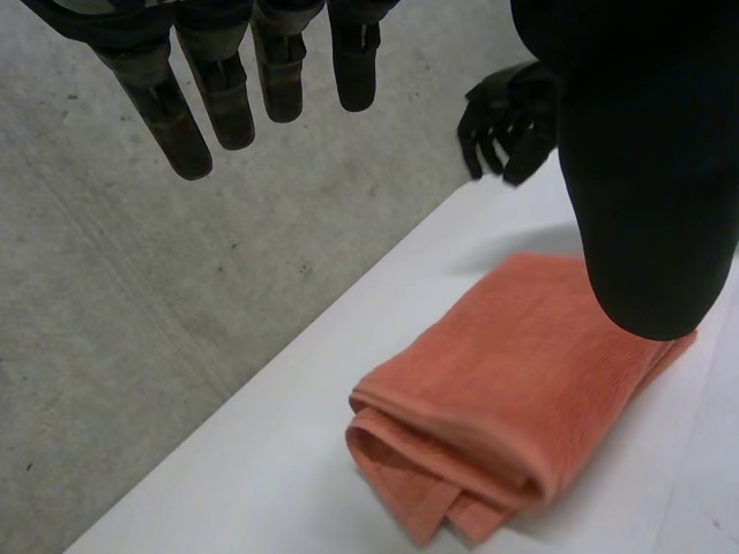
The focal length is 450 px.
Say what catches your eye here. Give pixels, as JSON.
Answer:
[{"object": "towel", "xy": [508, 382]}]

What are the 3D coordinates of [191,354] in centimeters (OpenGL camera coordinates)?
(-24.2, -10.0, -61.0)

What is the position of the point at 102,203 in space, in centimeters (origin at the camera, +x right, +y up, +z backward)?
(-33.4, 9.6, -55.9)

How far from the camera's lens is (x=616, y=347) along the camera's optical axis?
26.9 centimetres

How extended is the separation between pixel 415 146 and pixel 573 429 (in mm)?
752

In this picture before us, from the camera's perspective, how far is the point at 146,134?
1.957 ft

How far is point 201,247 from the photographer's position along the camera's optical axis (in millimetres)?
630

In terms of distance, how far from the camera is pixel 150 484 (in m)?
0.54

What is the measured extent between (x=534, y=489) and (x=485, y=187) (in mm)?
688

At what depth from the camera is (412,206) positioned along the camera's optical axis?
2.904 feet

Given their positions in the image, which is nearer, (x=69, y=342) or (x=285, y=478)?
(x=285, y=478)

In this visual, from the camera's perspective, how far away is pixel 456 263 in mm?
600

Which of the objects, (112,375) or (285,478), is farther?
(112,375)

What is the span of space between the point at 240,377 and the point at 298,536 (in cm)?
35.5

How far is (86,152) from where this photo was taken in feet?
1.81

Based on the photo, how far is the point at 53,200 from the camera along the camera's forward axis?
529mm

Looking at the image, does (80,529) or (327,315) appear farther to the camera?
(327,315)

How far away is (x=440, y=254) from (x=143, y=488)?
1.596ft
